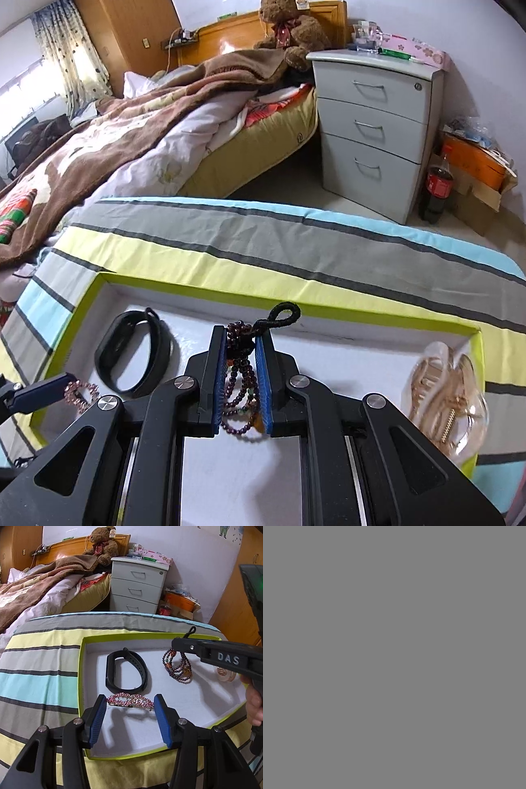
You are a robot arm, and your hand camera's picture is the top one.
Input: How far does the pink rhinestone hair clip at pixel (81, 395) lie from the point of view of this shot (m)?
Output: Around 0.116 m.
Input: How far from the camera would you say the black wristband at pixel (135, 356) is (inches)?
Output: I'd estimate 6.1 in.
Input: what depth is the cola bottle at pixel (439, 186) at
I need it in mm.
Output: I'd estimate 683 mm.
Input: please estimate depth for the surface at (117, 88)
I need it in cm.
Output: Depth: 162.7 cm.
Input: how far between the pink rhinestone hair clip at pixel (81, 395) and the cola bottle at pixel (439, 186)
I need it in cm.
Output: The distance is about 100.1 cm.
